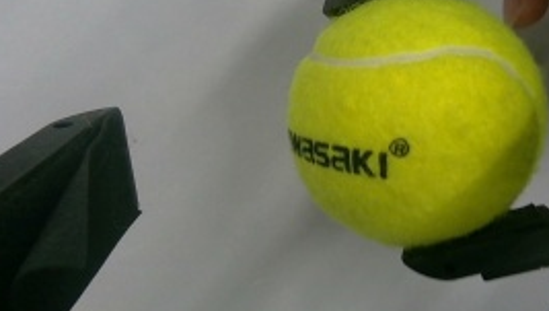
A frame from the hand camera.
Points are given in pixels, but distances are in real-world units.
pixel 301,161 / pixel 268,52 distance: 0.096 metres
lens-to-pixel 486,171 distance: 0.090 metres
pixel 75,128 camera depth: 0.076 metres
